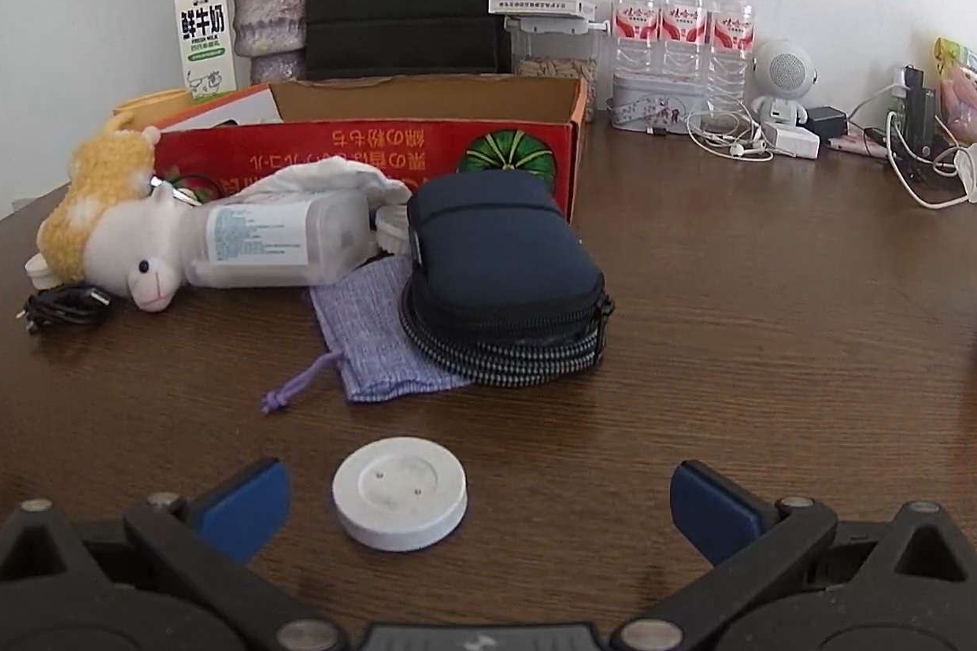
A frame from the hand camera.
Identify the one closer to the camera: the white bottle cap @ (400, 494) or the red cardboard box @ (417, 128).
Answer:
the white bottle cap
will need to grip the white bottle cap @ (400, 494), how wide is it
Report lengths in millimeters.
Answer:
around 40 mm
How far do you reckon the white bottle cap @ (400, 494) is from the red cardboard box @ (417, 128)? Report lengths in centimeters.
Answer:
around 23.0 cm
